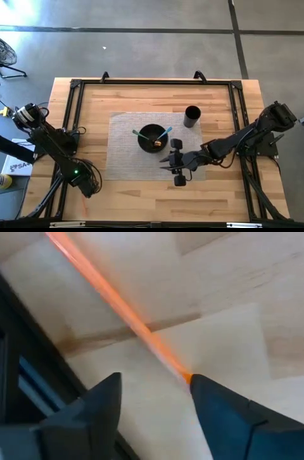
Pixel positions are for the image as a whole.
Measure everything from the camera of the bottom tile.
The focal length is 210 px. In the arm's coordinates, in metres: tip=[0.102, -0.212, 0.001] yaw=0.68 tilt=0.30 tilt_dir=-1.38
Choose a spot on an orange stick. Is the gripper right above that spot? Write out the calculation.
Orange stick: pixel (121, 314)
Where the gripper would land: (162, 367)
Offset right in the picture ≈ -0.023 m
Offset up in the picture ≈ 0.032 m
Picture right, in the arm's axes = (cos(yaw), sin(yaw)) = (cos(0.68), sin(0.68)) = (0.778, 0.629)
Picture up, in the arm's axes = (-sin(yaw), cos(yaw)) = (-0.629, 0.778)
Move = offset right × picture right + offset up × picture up = -0.023 × (0.778, 0.629) + 0.032 × (-0.629, 0.778) = (-0.038, 0.010) m
Target = tip + move = (0.102, -0.212) + (-0.038, 0.010) = (0.064, -0.202) m
Distance to move = √((-0.038)² + 0.010²) = 0.039 m
Lined up (within 0.02 m)? 0.039 ≥ 0.02, so no
